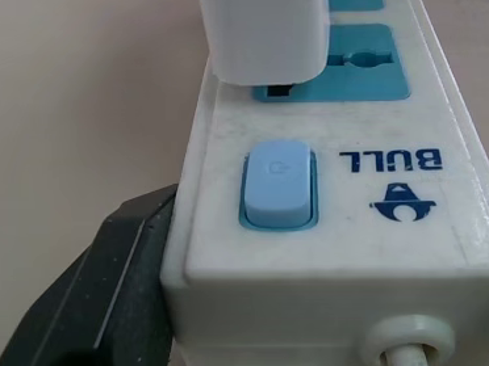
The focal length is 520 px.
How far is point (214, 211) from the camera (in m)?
0.09
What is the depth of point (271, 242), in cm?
8.1
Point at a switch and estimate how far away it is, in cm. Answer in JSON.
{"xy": [276, 183], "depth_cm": 8.7}
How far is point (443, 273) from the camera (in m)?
0.08
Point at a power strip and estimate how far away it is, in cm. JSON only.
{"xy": [410, 257], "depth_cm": 7.8}
